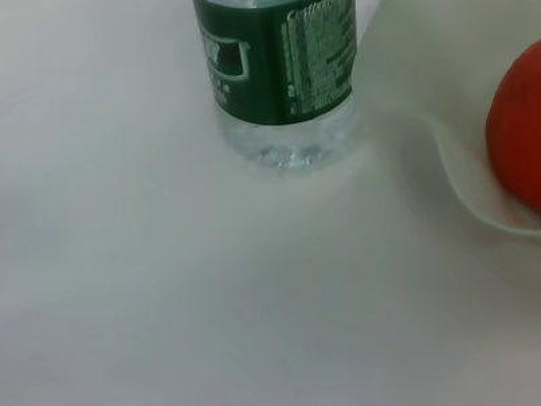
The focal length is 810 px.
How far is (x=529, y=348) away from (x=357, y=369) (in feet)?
0.176

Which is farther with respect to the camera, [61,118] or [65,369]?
[61,118]

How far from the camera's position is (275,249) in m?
0.303

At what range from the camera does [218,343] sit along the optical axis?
27.6cm

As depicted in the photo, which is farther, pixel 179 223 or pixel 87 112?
pixel 87 112

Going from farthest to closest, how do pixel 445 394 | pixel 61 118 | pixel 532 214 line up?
pixel 61 118, pixel 532 214, pixel 445 394

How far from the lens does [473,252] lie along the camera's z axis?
292 mm

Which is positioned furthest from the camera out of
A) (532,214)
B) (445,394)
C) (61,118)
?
(61,118)

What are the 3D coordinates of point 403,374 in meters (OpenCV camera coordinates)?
(0.042, 0.054, 0.260)

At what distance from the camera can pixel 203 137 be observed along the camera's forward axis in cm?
35.2

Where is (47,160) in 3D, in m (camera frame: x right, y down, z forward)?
(-0.098, -0.019, 0.354)

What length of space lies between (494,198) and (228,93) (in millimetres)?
102

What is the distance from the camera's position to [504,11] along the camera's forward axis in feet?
1.160

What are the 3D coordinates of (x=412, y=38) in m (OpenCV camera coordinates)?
(0.055, -0.064, 0.322)

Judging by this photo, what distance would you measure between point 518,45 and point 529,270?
115 mm

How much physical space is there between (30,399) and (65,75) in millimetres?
183

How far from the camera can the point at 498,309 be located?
273mm

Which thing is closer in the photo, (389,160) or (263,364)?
(263,364)

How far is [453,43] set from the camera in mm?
340

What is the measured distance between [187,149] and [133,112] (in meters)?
0.041

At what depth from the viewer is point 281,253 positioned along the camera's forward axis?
301mm

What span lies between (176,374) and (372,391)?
6.4 cm

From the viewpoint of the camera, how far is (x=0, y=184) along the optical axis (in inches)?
13.69
